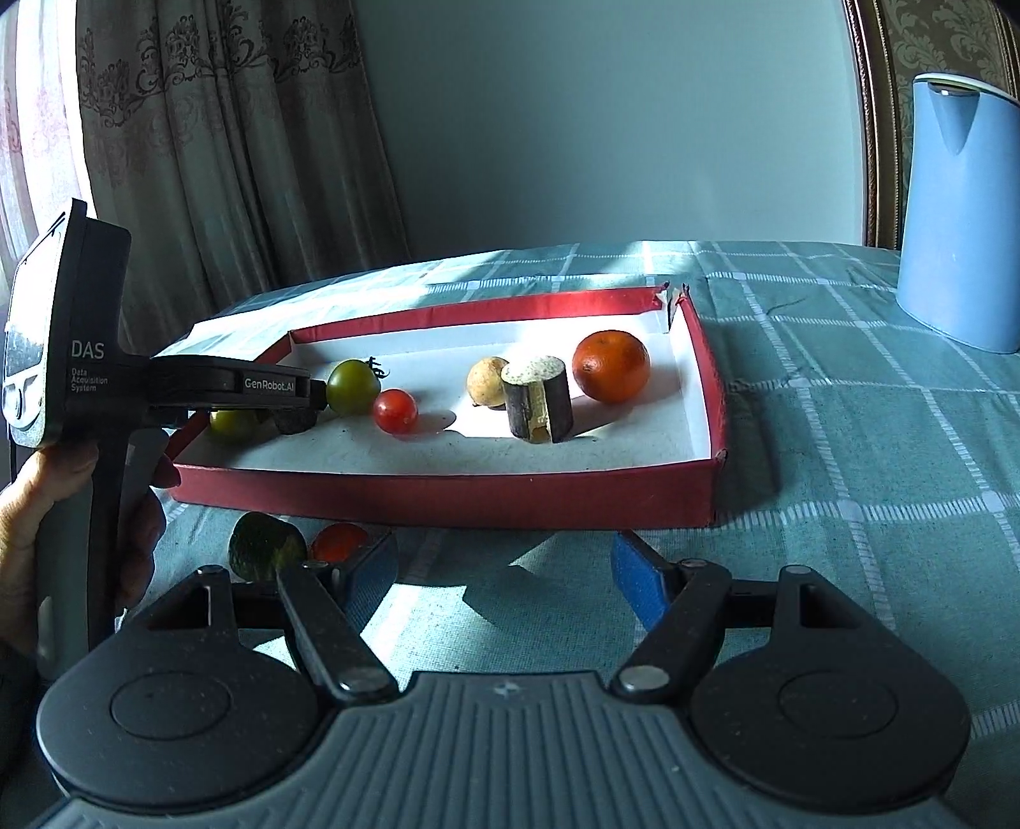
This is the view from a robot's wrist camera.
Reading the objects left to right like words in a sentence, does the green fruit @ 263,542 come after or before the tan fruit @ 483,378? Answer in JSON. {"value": "before"}
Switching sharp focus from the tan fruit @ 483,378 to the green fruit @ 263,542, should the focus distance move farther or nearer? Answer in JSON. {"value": "nearer"}
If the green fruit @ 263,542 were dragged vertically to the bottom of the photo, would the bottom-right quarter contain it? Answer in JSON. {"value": "no"}
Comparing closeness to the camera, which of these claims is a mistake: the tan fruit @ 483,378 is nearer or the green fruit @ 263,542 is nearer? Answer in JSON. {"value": "the tan fruit is nearer"}
